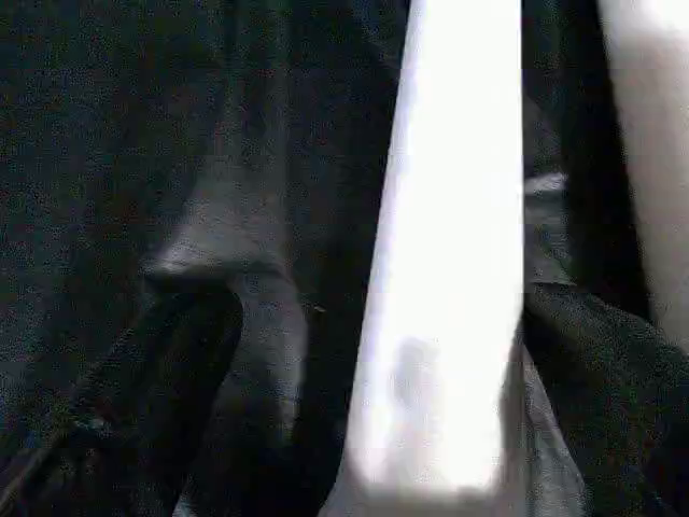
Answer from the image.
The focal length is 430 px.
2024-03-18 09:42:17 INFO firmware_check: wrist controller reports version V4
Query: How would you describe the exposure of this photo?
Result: It has harsh contrast, with a blown-out white area against a very dark, grainy background.
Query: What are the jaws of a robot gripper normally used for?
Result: They are used to grasp and hold objects.
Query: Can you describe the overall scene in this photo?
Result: A bright white, elongated shape runs from the top of the frame down toward the bottom, with another pale shape at the right edge. Around them are dark, shadowy surfaces with patches of grey, and black forms reach in from the lower left and right.
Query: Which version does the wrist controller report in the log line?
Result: V4
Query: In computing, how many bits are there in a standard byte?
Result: Eight bits
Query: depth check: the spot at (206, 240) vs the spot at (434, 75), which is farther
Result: spot at (206, 240)
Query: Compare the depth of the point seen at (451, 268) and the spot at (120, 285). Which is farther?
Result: spot at (120, 285)
